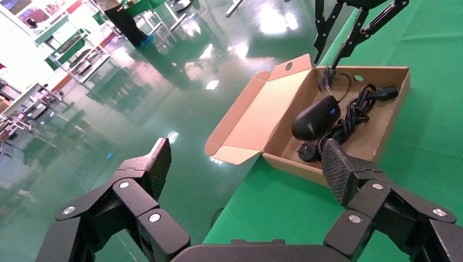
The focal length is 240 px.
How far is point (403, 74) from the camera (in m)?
0.433
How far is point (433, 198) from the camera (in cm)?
35.2
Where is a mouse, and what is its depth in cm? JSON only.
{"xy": [315, 119], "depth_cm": 46.4}
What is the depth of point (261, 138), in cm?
58.5
